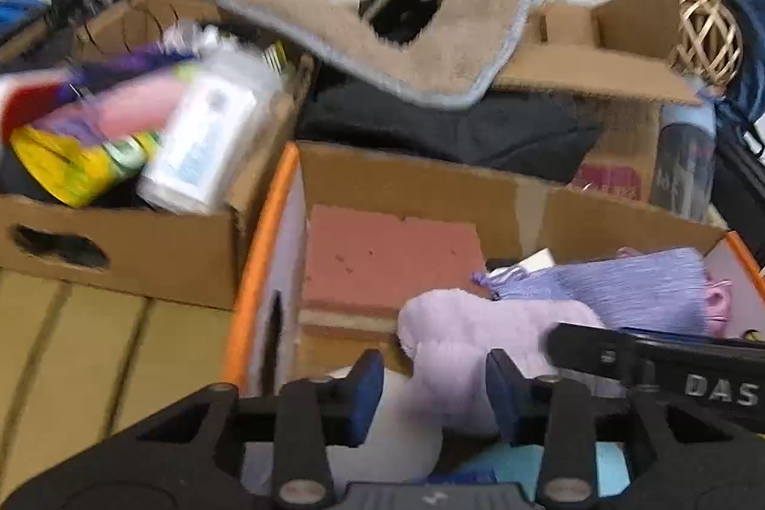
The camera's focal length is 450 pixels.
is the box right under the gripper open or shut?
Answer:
it's open at the top, with things visible inside.
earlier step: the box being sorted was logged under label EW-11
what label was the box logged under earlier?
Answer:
it was logged under label EW-11.
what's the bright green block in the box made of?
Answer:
the block is reddish, not green
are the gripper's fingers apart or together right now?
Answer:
apart, it's open
